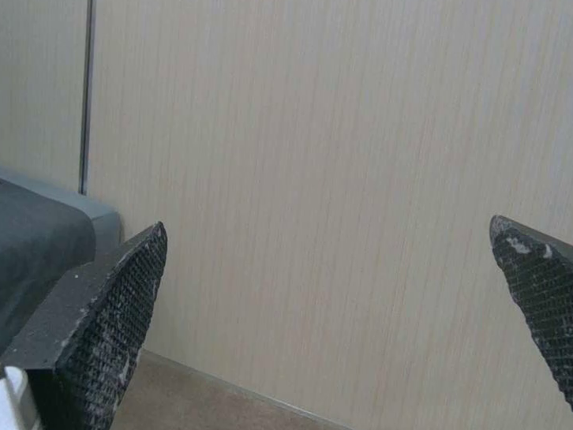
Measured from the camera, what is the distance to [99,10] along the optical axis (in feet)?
2.886

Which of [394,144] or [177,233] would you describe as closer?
[394,144]

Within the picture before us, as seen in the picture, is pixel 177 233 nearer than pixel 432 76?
No

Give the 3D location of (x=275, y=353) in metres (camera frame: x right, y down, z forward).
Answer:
(-0.025, 0.251, 0.922)

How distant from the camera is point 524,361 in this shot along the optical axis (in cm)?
75.2

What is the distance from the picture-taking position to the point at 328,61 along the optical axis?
2.461 ft

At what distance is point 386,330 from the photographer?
827 millimetres

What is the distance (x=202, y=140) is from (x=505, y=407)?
77.8 centimetres

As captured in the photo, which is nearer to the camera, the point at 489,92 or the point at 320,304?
the point at 489,92

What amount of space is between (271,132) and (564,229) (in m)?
0.572

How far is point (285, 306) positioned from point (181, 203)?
0.305 meters

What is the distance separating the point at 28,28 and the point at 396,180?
90.3 centimetres

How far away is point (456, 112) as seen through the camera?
0.701 metres

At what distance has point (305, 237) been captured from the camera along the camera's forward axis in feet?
2.752

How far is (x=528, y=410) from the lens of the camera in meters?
0.772

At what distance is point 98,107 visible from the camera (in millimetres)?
930

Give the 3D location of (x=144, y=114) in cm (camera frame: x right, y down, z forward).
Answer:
(-32.9, -17.3, 89.9)

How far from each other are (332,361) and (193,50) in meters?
0.603

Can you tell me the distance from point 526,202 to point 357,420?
50.7cm

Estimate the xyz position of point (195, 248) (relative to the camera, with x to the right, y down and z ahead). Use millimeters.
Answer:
(-218, 62, 927)

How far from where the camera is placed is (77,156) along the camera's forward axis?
0.968m
